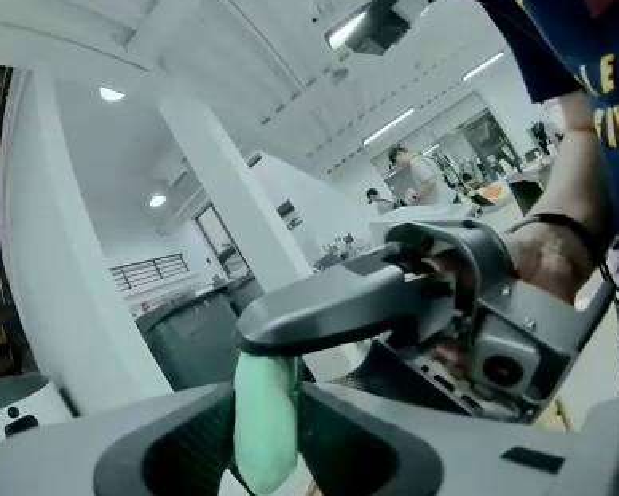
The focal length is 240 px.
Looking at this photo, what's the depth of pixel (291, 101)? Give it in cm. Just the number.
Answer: 276.6
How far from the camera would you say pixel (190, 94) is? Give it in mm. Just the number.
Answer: 1430
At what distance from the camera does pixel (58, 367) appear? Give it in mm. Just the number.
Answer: 783
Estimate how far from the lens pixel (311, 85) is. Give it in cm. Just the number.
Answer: 264.3
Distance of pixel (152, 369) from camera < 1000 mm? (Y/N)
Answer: Y
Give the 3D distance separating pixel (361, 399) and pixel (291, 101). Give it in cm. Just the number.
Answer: 328.2
